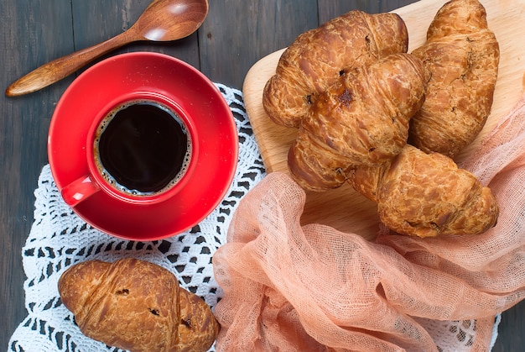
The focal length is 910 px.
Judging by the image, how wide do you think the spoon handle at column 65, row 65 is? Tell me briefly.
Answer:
Approximately 0.6 inches.
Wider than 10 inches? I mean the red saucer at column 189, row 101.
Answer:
no
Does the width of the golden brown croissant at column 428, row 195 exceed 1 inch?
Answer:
yes
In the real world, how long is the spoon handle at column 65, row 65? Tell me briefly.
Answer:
About 4.3 inches, I think.
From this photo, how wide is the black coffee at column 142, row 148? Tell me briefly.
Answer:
Something like 2.8 inches.
